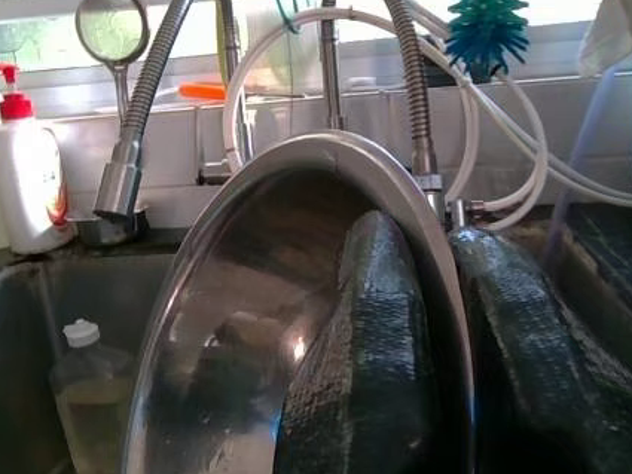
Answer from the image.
Of the pair point [623, 18] and point [219, 470], the one farther out is point [623, 18].
Point [11, 318] appears at a camera distance of 61.4 centimeters.
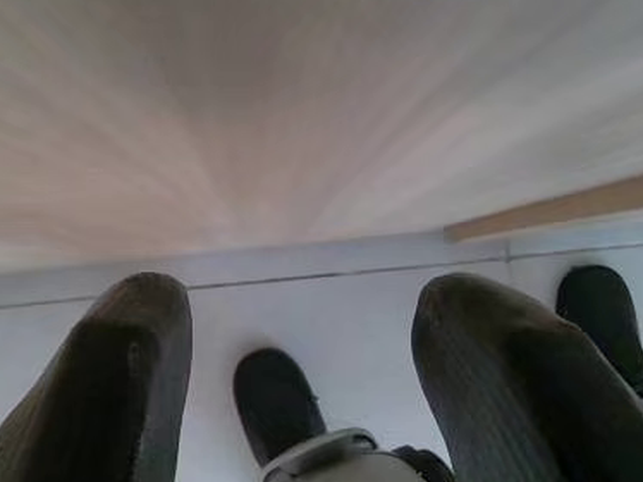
Of the pair point [547, 322] and point [621, 260], the one farther out is point [621, 260].
Point [165, 2] appears at a camera distance of 7.2 centimeters.
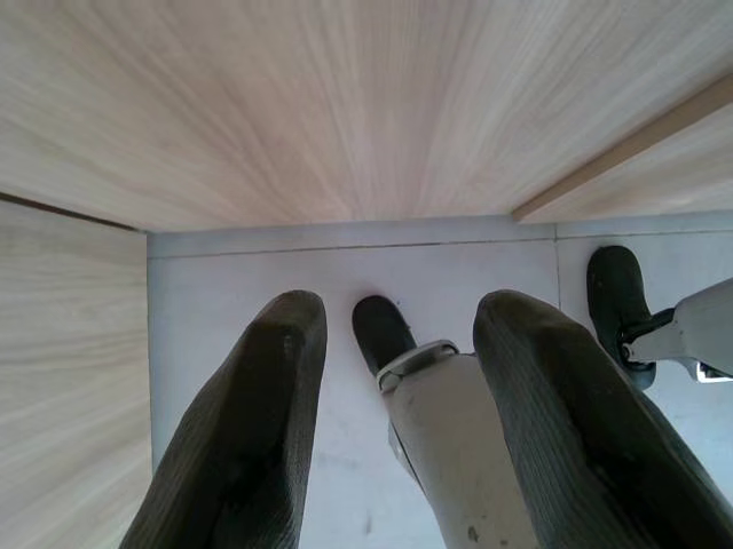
Of the pair point [420, 31] and point [509, 279], the one farther out is point [509, 279].
Point [123, 337] appears at a camera distance of 57.8 centimeters.
